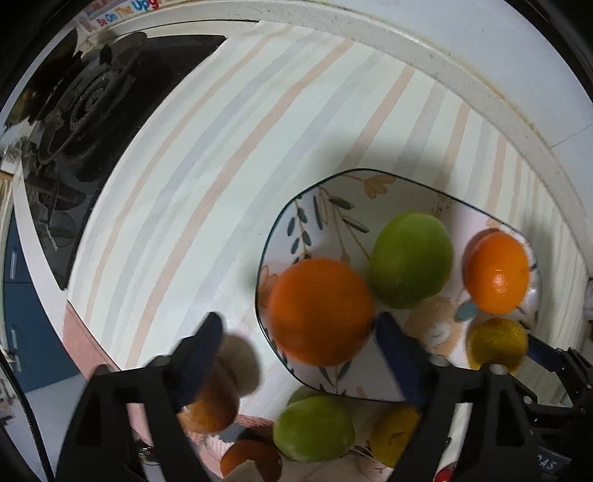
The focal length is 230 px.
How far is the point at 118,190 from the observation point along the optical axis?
0.182 m

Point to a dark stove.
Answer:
(85, 111)

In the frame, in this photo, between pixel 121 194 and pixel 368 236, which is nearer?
pixel 368 236

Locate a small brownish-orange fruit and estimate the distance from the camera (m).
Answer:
(211,403), 0.113 m

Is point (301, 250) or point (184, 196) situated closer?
point (301, 250)

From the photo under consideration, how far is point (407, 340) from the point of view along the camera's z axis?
87mm

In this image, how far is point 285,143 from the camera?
178 millimetres

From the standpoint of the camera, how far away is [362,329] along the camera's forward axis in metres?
0.114

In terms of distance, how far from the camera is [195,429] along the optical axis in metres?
0.109

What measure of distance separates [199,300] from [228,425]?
101 mm

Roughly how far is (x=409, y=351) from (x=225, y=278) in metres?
0.139

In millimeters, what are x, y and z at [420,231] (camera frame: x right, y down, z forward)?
(67, -11, 113)

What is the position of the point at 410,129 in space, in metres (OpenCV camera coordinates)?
(0.107, -0.116, 0.175)

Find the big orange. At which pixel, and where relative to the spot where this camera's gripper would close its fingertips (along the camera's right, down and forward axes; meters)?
[321, 311], offset (0.011, -0.006, -0.023)

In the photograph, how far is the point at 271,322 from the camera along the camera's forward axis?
116 millimetres

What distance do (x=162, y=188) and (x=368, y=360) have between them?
0.752 ft

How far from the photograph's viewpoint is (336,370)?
0.146 metres

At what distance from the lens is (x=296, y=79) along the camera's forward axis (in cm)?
18.3

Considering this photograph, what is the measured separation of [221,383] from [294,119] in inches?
8.57
